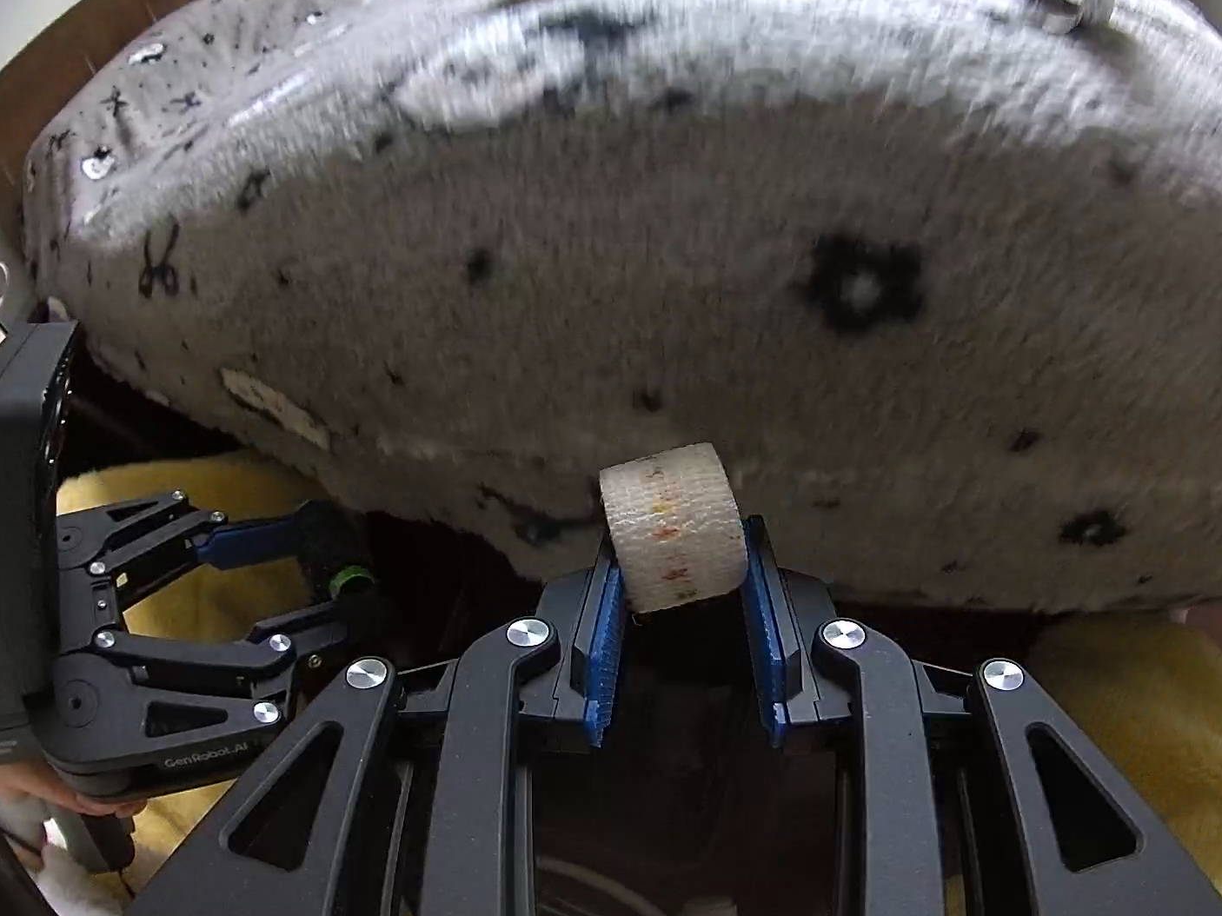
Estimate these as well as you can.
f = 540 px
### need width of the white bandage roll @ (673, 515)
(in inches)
About 1.0 in, judging by the image.

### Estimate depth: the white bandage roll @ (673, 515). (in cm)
Approximately 10.0 cm.

